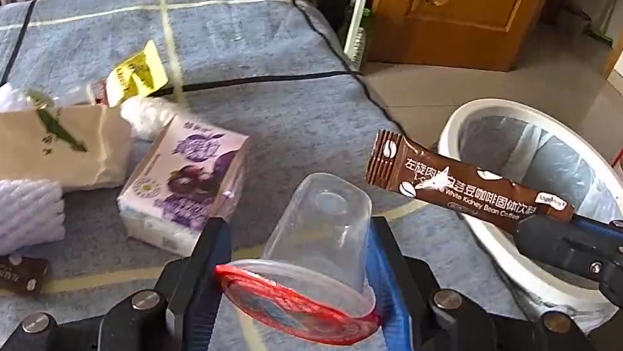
If this photo were mirrored by mistake, on which side of the yellow packet at (139, 75) would the brown wrapper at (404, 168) appear, left or right?
=> Left
Would a stick that only spans the distance from the camera to the brown wrapper be long enough to touch the yellow packet at (139, 75) from the camera?
=> No
A speaker who always confuses left and right asks for 'the left one' of the yellow packet at (139, 75) and the brown wrapper in this picture. Which do they actually want, the brown wrapper or the yellow packet at (139, 75)?
=> The brown wrapper
Would the brown wrapper need a longer hook than the yellow packet at (139, 75) to pull it in to the camera?
=> No
Is a rightward sweep from the image centre the one that risks meeting the pink-lidded box at (187, 182)?
=> No
